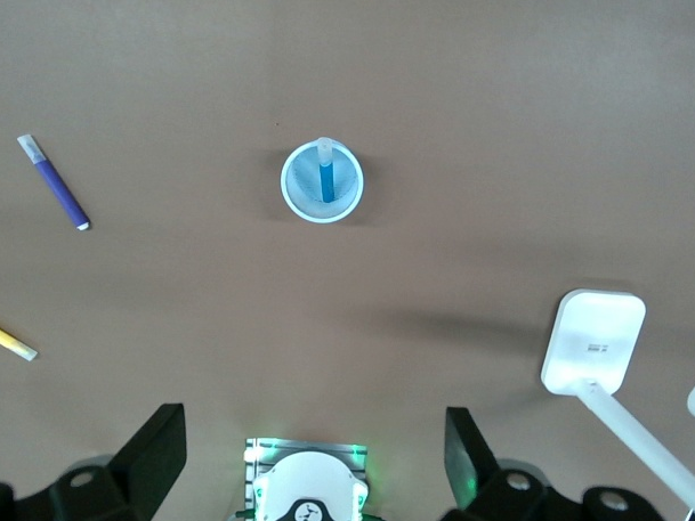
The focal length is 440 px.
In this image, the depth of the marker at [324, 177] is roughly 53.2 cm.
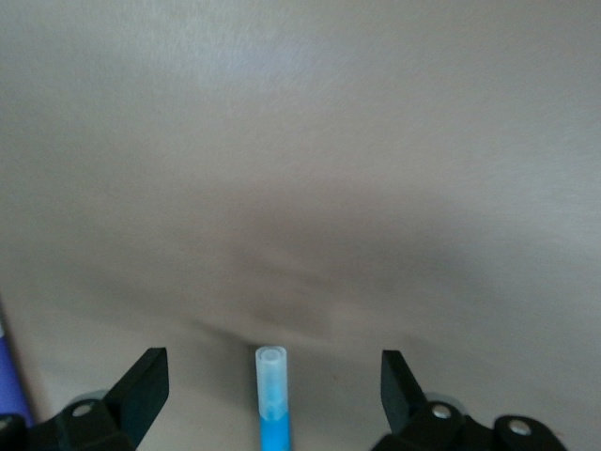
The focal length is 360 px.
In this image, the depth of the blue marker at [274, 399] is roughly 18.6 cm.
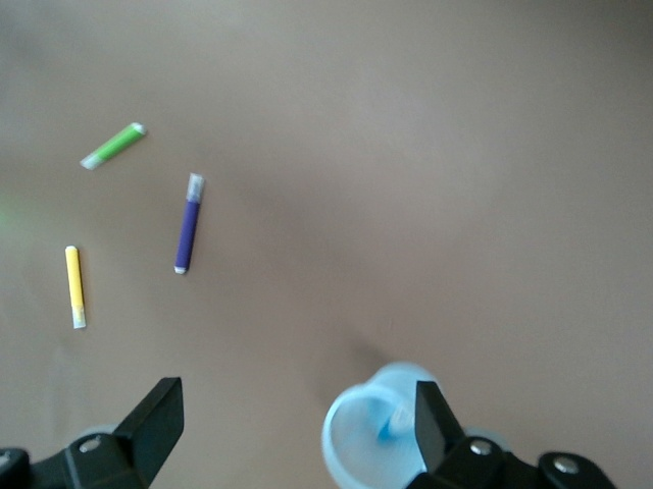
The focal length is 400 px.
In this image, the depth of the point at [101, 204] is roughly 61.5 cm.
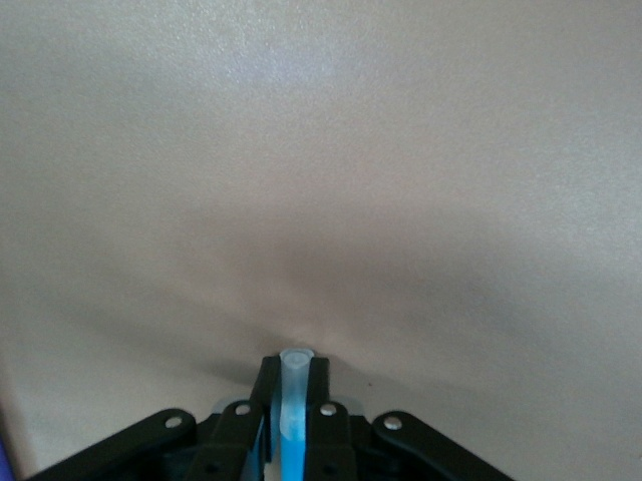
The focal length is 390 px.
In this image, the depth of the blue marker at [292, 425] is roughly 15.9 cm.
